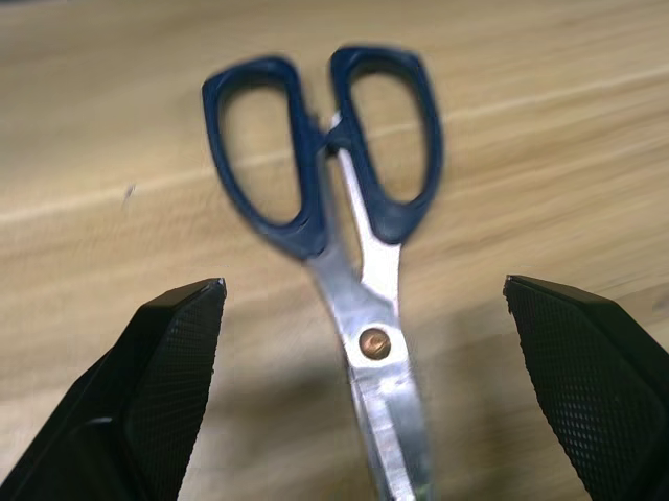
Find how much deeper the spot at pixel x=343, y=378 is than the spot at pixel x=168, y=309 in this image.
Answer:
by 2.1 in
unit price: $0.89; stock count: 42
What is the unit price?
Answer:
$0.89
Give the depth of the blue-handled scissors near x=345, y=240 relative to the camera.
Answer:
The camera is 5.6 in from the blue-handled scissors near x=345, y=240.
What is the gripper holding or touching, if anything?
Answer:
The gripper doesn't appear to be holding or touching anything.
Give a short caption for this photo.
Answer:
Blue-handled scissors on a wooden surface
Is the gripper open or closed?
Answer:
The gripper is open.
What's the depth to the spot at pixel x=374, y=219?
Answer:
Maybe 5.5 in.
